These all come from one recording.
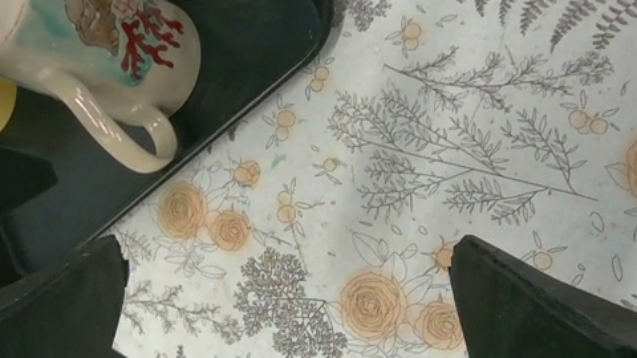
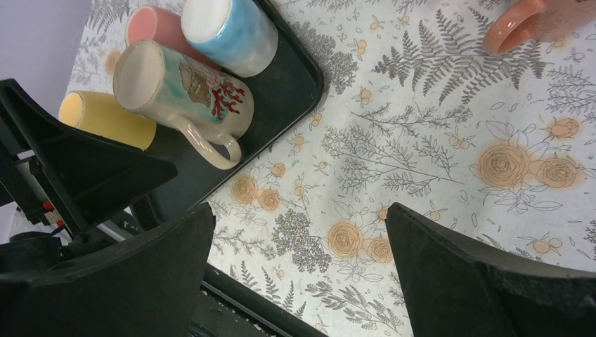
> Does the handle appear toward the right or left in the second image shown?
left
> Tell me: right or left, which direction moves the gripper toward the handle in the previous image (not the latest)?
left
